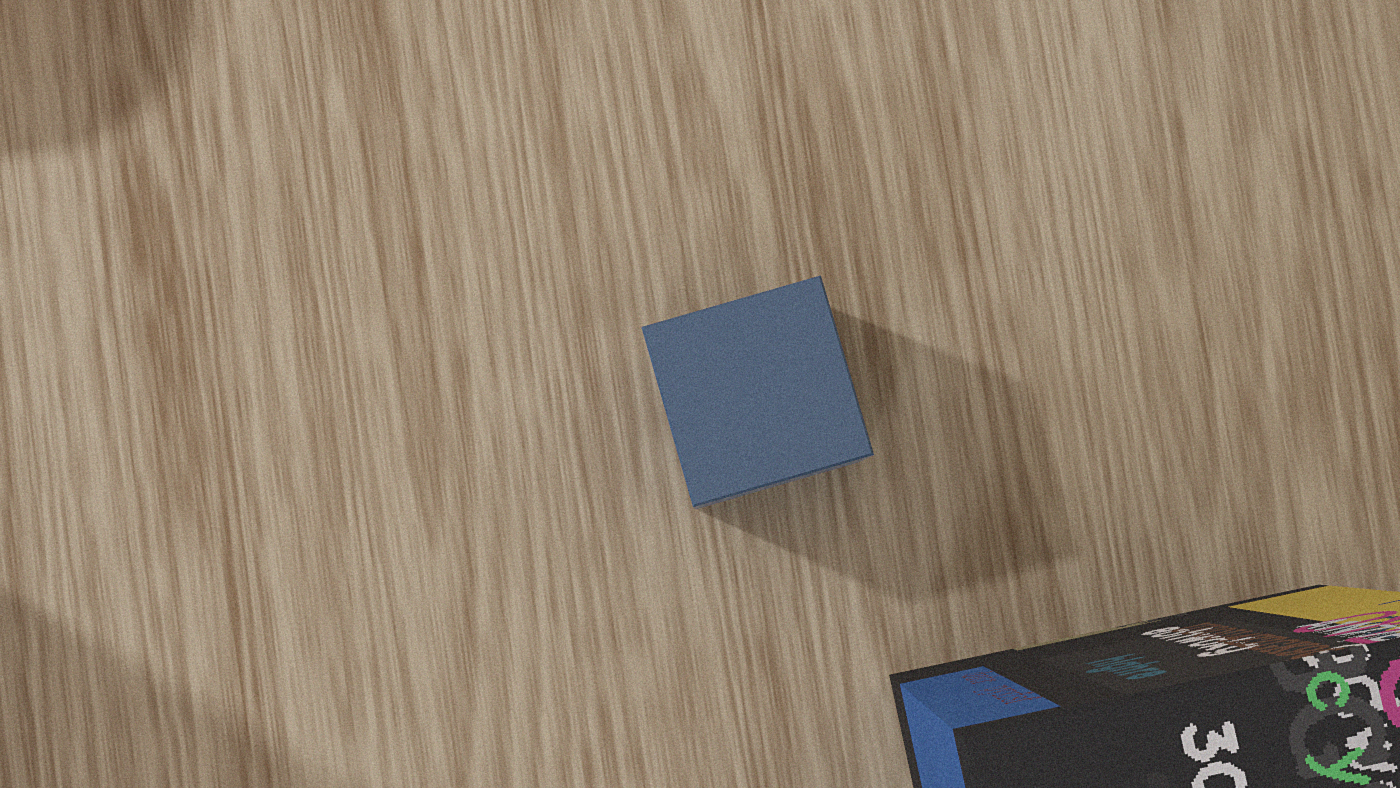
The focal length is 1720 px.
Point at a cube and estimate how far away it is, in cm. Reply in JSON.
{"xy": [757, 392], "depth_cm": 24.0}
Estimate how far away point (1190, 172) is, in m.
0.27
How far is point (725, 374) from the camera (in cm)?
24.1
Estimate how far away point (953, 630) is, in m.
0.26
